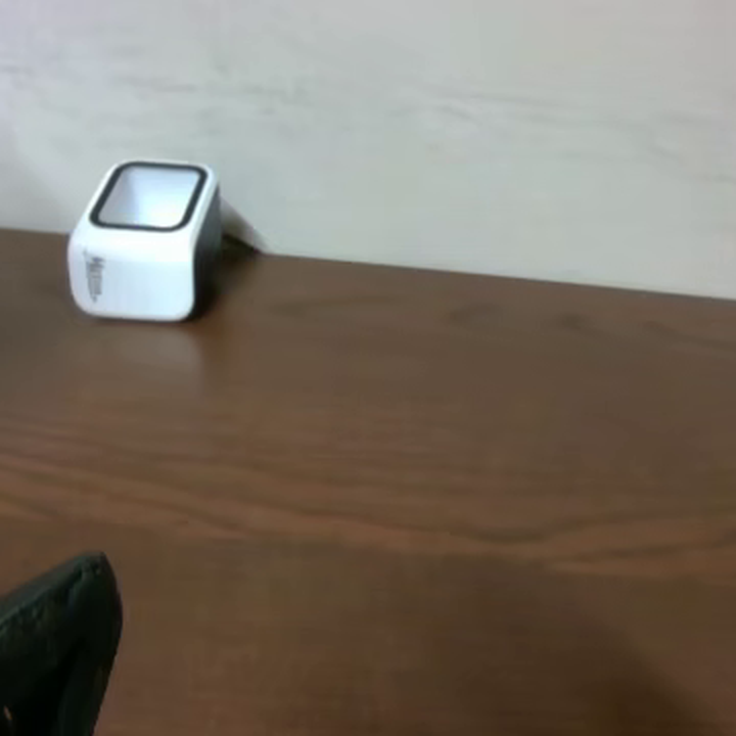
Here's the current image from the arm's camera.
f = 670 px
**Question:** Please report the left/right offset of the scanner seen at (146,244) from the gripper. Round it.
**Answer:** It comes to 0.21 m to the left.

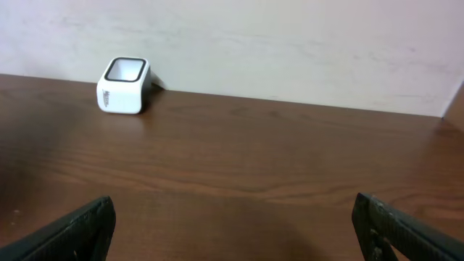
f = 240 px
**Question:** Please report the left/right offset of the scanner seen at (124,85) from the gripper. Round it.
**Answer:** It comes to 0.21 m to the left.

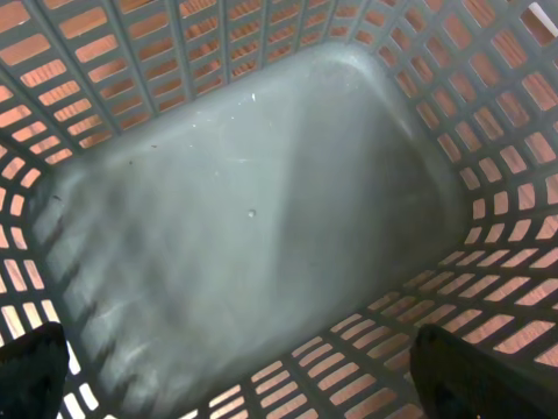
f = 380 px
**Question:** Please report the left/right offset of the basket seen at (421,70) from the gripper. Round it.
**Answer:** It comes to 0.16 m to the right.

